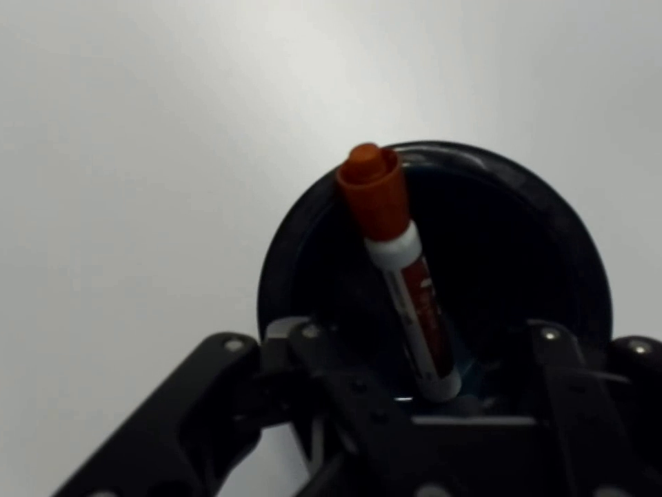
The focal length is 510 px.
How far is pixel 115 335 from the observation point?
9.37 inches

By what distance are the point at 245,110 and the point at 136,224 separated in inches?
3.15

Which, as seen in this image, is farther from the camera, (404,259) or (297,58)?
(297,58)

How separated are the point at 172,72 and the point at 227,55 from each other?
0.098 feet

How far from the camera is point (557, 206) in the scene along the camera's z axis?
151 mm

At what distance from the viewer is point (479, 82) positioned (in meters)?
0.259

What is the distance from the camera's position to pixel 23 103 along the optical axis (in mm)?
256

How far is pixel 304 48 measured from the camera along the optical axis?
0.858 ft

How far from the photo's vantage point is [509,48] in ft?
0.859

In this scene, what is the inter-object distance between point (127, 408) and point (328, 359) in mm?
161

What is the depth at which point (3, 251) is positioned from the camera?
244 millimetres

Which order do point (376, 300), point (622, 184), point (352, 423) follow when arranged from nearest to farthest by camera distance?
point (352, 423)
point (376, 300)
point (622, 184)

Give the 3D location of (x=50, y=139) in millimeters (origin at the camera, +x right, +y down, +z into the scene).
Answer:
(-144, -56, 253)

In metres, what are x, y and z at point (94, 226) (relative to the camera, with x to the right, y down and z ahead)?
(-0.118, -0.011, 0.246)

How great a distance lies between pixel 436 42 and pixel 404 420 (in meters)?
0.223

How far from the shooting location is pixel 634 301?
9.54 inches

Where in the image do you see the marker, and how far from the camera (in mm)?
(412, 303), 145 mm

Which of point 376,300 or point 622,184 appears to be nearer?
point 376,300
